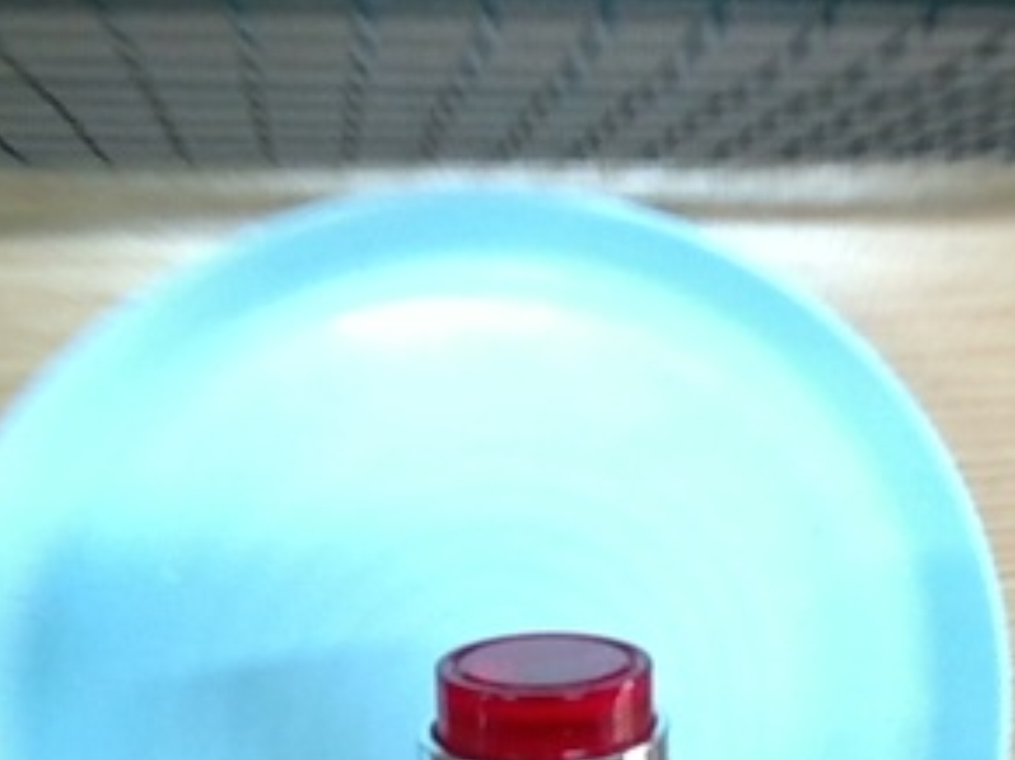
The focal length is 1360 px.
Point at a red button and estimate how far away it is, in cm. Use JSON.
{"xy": [554, 698], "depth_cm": 14.0}
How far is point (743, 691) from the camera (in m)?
0.262
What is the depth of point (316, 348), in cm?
23.0
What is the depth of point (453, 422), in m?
0.243
